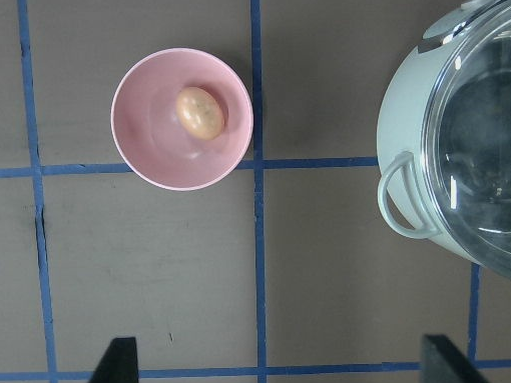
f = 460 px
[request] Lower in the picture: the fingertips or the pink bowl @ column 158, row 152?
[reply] the fingertips
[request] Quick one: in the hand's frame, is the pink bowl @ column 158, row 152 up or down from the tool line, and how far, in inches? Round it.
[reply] up: 2 in
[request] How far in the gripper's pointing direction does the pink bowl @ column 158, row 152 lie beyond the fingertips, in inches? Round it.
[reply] 13 in
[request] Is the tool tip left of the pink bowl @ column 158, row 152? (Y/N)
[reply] N
